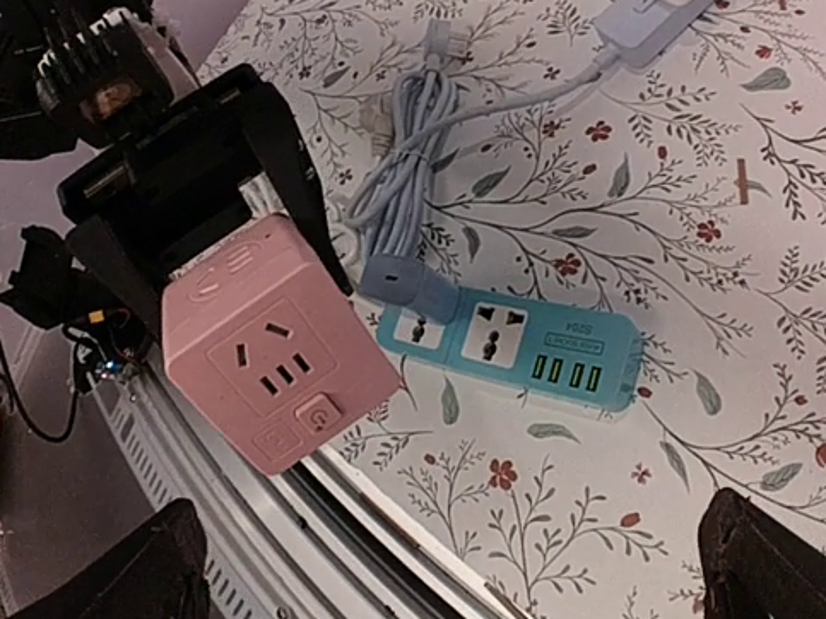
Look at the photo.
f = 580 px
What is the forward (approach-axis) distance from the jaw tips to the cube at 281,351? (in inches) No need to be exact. approximately 3 in
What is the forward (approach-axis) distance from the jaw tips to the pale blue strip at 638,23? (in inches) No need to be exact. approximately 13 in
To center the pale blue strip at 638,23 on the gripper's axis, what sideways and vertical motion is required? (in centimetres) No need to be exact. 13 cm to the right, 7 cm up
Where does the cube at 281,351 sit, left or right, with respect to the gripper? left
